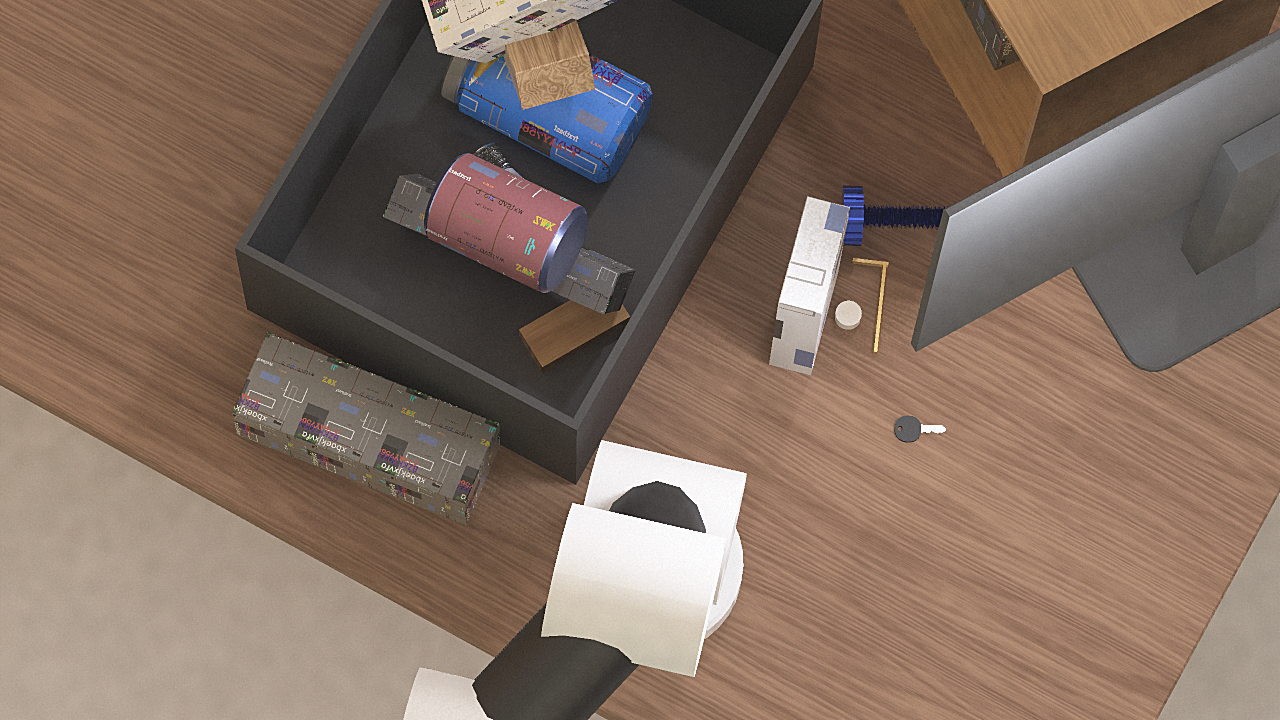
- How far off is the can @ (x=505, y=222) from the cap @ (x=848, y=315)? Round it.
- About 31cm.
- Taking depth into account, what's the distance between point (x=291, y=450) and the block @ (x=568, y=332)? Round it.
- About 24cm.
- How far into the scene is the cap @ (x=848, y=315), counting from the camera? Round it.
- About 415cm.
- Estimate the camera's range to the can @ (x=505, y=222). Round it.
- About 402cm.
